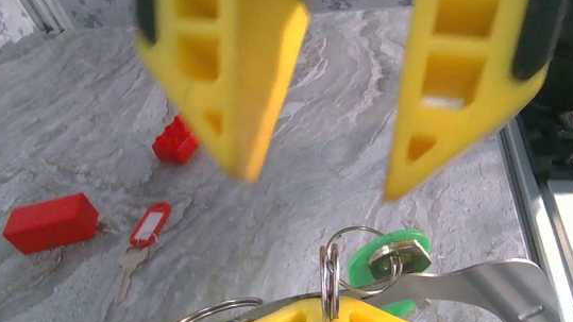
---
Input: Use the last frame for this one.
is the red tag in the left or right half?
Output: left
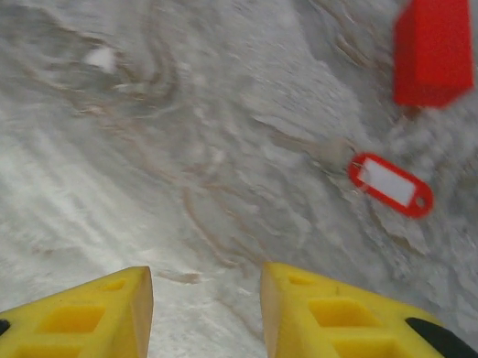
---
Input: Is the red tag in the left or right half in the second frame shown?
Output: right
